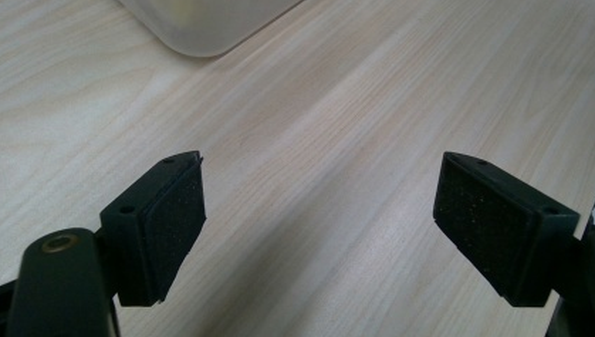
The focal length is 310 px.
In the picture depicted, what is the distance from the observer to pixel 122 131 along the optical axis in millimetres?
139

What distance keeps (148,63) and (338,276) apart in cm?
13.9

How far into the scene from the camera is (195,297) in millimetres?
124

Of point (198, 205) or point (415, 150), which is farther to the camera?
point (415, 150)

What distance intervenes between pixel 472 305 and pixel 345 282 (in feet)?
0.22

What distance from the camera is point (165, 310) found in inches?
4.73

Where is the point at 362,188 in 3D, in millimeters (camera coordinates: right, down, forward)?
(34, 10, 158)

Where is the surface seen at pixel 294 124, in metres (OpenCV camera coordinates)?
(-0.001, -0.023, 0.161)

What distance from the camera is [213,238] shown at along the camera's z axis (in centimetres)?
13.3

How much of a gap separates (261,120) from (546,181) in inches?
7.01

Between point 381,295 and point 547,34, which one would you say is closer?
point 381,295

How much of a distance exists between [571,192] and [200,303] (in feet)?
0.73

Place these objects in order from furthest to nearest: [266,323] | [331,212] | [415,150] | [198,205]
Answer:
[415,150] > [331,212] > [266,323] > [198,205]

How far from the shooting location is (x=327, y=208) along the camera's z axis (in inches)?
5.90

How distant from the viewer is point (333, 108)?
17.0 centimetres

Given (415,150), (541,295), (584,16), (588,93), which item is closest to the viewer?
(541,295)

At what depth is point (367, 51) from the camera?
19.0 cm

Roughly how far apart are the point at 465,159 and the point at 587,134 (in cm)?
19.7

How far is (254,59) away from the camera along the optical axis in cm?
16.8

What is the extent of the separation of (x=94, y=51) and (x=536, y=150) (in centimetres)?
26.1

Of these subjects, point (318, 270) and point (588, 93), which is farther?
point (588, 93)

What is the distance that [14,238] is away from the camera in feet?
0.38

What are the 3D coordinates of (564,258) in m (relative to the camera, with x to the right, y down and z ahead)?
(0.058, 0.019, 0.067)
